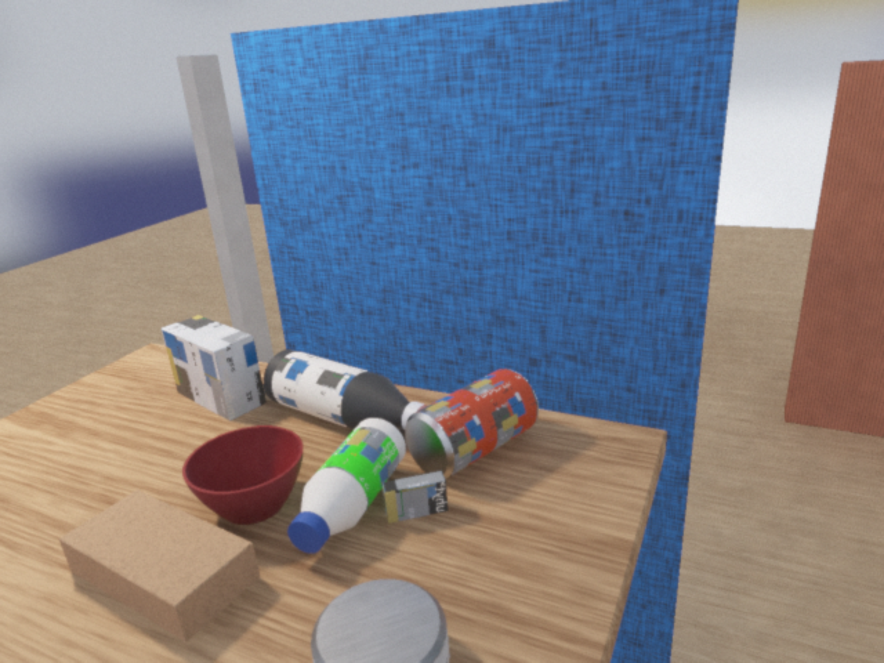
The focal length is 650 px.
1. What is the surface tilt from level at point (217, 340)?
1 deg.
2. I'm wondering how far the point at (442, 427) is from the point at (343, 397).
5 inches.
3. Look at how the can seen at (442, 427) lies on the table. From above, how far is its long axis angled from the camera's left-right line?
42 deg.
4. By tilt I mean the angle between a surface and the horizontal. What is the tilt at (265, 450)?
66 deg.
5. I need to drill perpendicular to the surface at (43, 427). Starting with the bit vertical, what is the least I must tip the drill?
0 deg.
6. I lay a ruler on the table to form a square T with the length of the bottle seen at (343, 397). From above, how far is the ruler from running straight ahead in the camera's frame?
35 deg.
